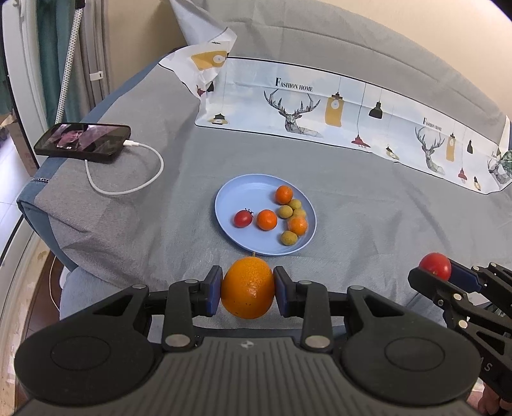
Put a dot at the midpoint of the black smartphone and the small oval orange fruit at [297, 224]: is the black smartphone to the dot's left or right?
left
A lid slides in horizontally and hides the black smartphone only after hiding the small oval orange fruit at [297, 224]. From which side of the image does it enter: right or left?
right
If a depth map placed the small oval orange fruit at [297, 224] at the distance where the black smartphone really is, would the mapped distance for the small oval orange fruit at [297, 224] be too low or too high?
too low
If y increases upward from the bottom of the image, is the y of the small oval orange fruit at [297, 224] minus the y of the black smartphone positive or negative?
negative
If the camera's view of one object were obstructed by the other after lining them up, which would be doing the obstructing, the small oval orange fruit at [297, 224] or the black smartphone?
the black smartphone
